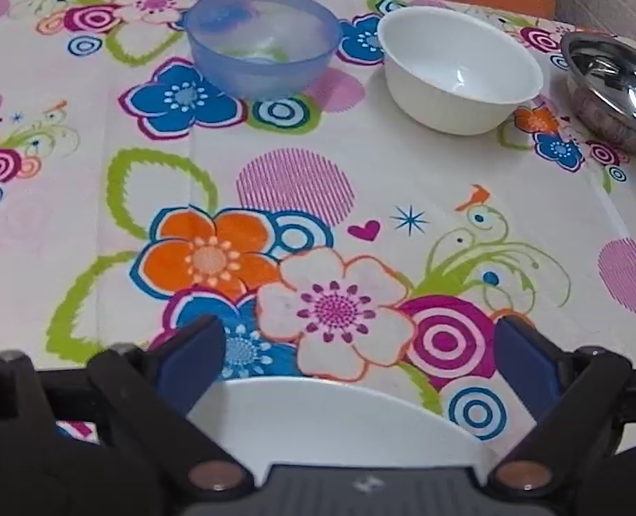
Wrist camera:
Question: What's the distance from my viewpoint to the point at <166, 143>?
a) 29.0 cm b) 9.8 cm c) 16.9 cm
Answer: a

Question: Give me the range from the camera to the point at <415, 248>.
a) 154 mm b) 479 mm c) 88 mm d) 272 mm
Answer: d

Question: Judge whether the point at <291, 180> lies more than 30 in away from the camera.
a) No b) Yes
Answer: a

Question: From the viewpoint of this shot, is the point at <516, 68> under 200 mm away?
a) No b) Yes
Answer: a

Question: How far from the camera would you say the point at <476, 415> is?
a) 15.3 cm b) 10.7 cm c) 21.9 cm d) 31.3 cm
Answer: c

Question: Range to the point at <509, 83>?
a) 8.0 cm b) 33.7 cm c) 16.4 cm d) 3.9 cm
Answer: b

